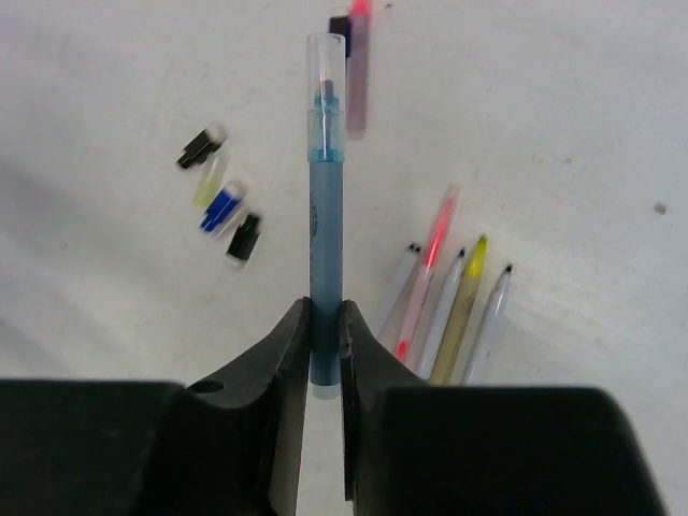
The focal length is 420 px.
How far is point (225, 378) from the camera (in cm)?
8.1
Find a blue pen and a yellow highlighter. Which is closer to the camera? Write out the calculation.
Blue pen: pixel (326, 47), depth ~ 12.8 cm
Yellow highlighter: pixel (467, 292), depth ~ 25.3 cm
Compare the depths: 12.8 < 25.3
Answer: blue pen
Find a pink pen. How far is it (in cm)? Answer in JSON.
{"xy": [426, 269], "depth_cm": 26.2}
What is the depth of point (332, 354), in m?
0.139
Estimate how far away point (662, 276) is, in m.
0.232
